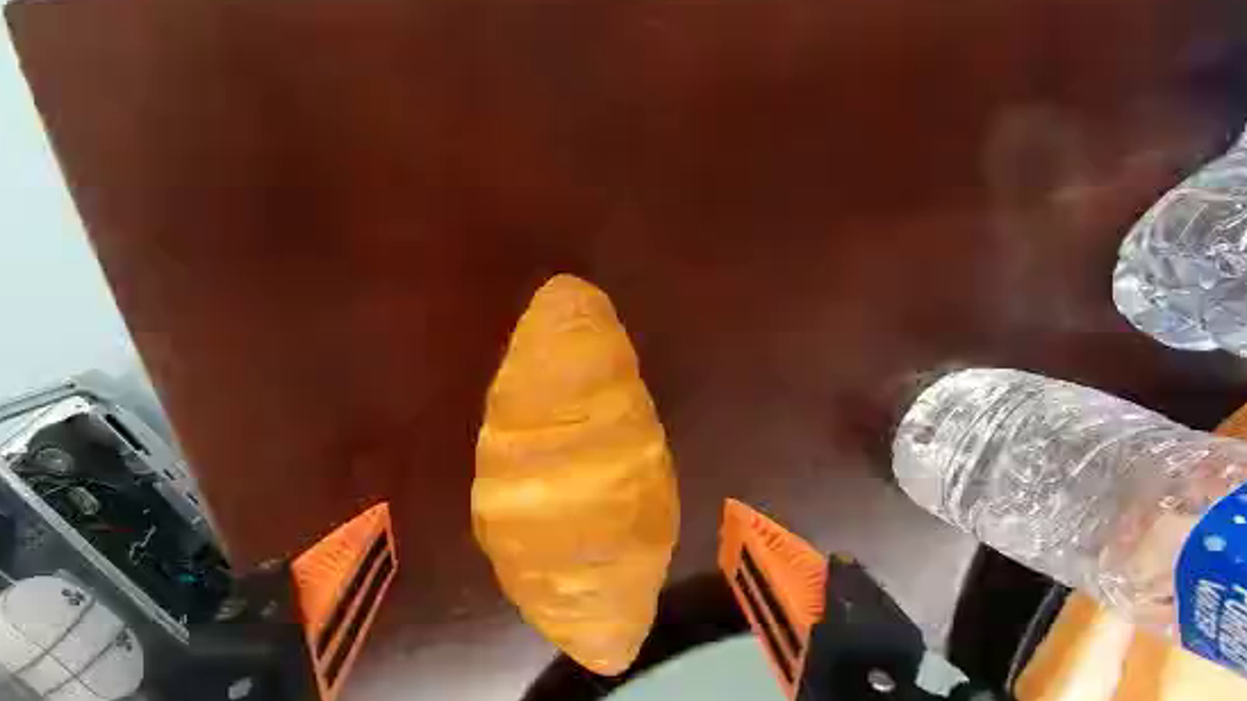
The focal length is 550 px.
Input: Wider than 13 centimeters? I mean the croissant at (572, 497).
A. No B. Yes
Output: A.
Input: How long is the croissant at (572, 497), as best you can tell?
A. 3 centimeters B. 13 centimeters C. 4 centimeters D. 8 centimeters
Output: B.
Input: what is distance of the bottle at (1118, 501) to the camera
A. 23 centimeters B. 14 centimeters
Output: B.
